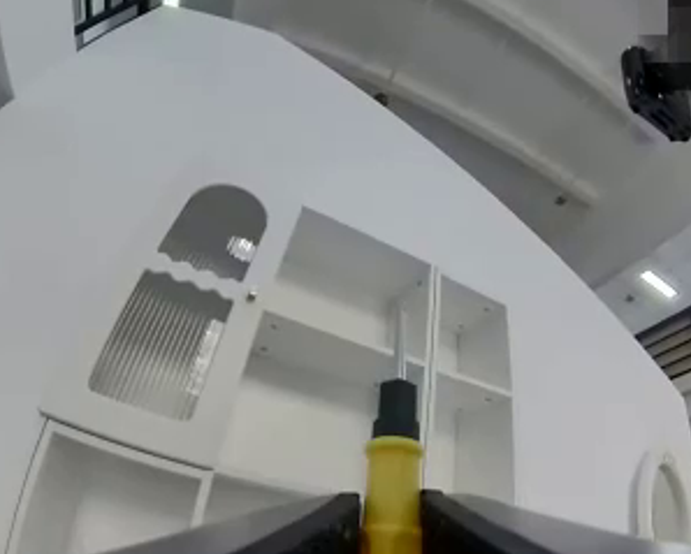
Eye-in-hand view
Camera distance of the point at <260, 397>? The depth is 824 mm.
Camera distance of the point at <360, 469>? The depth is 803 mm.
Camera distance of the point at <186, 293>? The depth is 640 mm.
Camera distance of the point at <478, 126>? The depth is 4615 mm.
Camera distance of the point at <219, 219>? The depth is 758 mm.
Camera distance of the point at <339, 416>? The depth is 869 mm.
